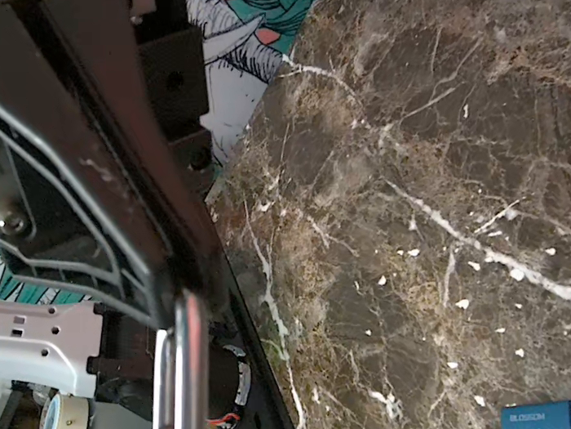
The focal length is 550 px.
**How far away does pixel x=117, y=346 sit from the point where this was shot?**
421 millimeters

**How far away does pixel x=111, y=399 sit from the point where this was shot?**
422 millimeters

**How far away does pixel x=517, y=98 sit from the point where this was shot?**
380 millimeters

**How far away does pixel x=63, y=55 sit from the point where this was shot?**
116 millimeters

